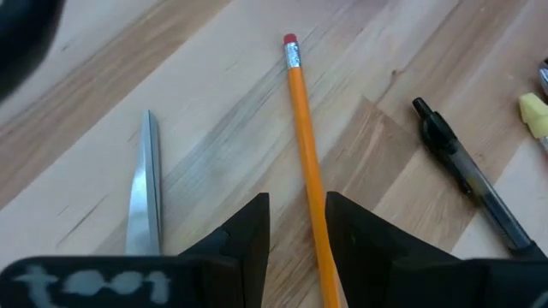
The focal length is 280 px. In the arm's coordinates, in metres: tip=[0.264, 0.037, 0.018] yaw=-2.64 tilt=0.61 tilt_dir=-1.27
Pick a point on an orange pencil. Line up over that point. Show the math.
Orange pencil: pixel (306, 162)
Going straight down, the gripper lands at: (291, 208)
Gap right in the image ≈ 0.007 m
Gap up in the image ≈ 0.021 m
Image right, in the arm's axes = (cos(yaw), sin(yaw)) = (cos(-2.64), sin(-2.64)) = (-0.877, -0.481)
Image up, in the arm's axes = (-sin(yaw), cos(yaw)) = (0.481, -0.877)
Move = gap right × image right + gap up × image up = 0.007 × (-0.877, -0.481) + 0.021 × (0.481, -0.877) = (0.004, -0.022) m
Target = tip + move = (0.264, 0.037) + (0.004, -0.022) = (0.268, 0.015) m
Length of the move = √(0.004² + (-0.022)²) = 0.022 m
Lined up before the move (within 0.02 m)? 0.022 ≥ 0.02, so no
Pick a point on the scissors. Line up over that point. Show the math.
Scissors: pixel (144, 183)
Going straight down, the gripper lands at: (291, 208)
Gap right in the image ≈ -0.067 m
Gap up in the image ≈ 0.011 m
Image right, in the arm's axes = (cos(yaw), sin(yaw)) = (cos(-2.64), sin(-2.64)) = (-0.877, -0.481)
Image up, in the arm's axes = (-sin(yaw), cos(yaw)) = (0.481, -0.877)
Move = gap right × image right + gap up × image up = -0.067 × (-0.877, -0.481) + 0.011 × (0.481, -0.877) = (0.064, 0.023) m
Target = tip + move = (0.264, 0.037) + (0.064, 0.023) = (0.328, 0.060) m
Length of the move = √(0.064² + 0.023²) = 0.068 m
Lined up before the move (within 0.02 m)? 0.068 ≥ 0.02, so no
